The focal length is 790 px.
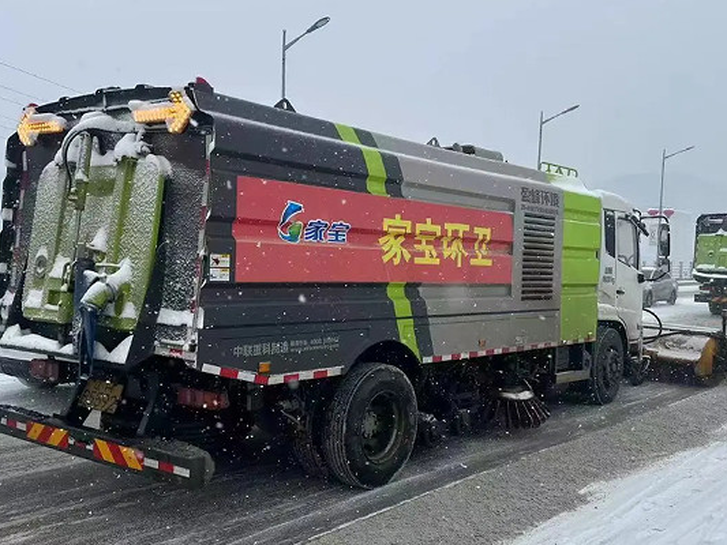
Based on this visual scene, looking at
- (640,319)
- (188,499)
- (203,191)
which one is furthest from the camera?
(640,319)

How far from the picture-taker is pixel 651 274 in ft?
31.6

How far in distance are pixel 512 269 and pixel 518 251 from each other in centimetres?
20

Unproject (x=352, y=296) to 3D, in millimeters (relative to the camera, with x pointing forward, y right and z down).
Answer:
(5604, -75, 169)

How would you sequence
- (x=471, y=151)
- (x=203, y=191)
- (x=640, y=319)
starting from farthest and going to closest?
(x=640, y=319) > (x=471, y=151) > (x=203, y=191)

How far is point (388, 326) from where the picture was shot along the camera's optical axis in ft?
19.2

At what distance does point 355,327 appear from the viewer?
560 centimetres

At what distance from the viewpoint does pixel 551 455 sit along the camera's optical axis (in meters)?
6.75

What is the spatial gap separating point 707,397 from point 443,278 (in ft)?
17.0

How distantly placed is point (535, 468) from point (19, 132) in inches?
185

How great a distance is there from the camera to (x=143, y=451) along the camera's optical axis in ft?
15.8

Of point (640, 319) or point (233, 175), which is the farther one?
point (640, 319)

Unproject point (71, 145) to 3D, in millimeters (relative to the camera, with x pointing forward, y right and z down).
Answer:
(5359, -1923, -843)

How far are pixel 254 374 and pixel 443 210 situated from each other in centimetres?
228

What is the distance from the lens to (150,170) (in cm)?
493

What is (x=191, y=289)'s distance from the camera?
4764mm

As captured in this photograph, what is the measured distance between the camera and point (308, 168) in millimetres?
5232

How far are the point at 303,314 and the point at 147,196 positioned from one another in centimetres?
122

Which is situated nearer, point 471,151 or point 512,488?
point 512,488

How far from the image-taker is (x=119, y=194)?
5.05m

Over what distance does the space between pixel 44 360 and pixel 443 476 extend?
3.03 m

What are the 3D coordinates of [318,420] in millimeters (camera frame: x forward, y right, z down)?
(5636, -317, 1050)
